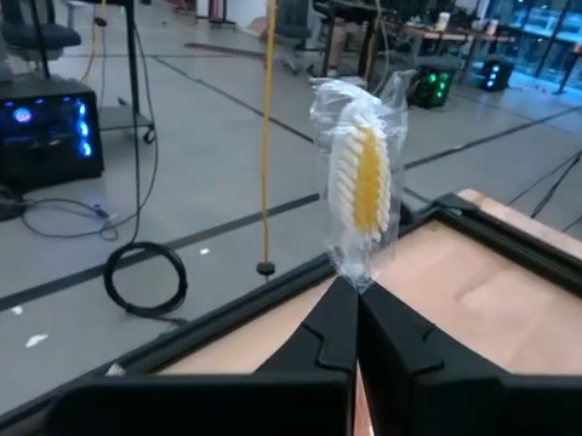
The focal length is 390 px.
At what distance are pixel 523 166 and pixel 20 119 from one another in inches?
139.98

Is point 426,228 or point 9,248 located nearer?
point 426,228

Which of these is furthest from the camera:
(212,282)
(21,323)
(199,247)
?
(199,247)

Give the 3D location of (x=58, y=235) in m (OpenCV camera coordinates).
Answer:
(-1.028, 0.079, 1.801)

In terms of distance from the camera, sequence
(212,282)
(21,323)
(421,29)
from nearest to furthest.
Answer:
1. (21,323)
2. (212,282)
3. (421,29)

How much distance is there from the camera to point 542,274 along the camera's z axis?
0.53 meters

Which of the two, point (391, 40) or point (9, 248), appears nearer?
point (9, 248)

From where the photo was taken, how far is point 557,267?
20.64 inches

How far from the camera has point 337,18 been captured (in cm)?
415.5

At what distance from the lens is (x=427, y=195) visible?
2548mm

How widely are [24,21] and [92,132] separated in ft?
2.38

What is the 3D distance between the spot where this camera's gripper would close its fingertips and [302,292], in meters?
0.34

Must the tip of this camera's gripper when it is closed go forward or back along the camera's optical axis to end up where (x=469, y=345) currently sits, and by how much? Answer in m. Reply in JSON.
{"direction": "forward", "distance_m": 0.297}

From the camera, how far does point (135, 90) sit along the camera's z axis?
2756 millimetres

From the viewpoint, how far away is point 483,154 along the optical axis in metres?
3.39

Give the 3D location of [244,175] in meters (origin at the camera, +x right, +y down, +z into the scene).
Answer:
(-0.289, -0.270, 2.498)

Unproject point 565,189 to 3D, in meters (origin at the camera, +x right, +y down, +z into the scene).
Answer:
(2.188, -0.228, 2.978)

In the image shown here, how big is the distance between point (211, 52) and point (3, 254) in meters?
4.28

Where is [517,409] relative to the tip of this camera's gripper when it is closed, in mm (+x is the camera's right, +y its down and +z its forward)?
(4, -3, -74)

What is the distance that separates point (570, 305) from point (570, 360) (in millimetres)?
106

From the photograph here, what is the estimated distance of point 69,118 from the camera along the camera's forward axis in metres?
2.10

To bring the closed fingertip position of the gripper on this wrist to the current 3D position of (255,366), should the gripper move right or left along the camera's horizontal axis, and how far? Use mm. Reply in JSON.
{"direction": "left", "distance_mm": 49}

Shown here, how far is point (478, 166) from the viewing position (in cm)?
312.4

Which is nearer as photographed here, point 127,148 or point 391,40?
point 127,148

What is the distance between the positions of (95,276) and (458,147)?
3.05 meters

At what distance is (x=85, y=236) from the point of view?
1813mm

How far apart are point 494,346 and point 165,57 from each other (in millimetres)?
5049
